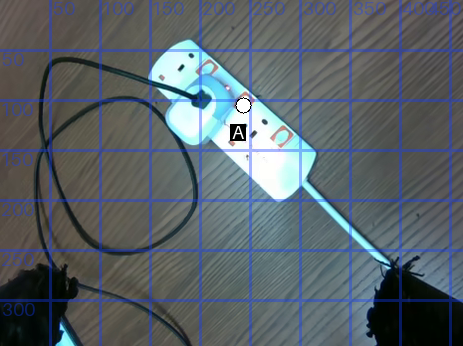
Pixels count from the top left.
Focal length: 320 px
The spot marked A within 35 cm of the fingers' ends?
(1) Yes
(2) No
(1)
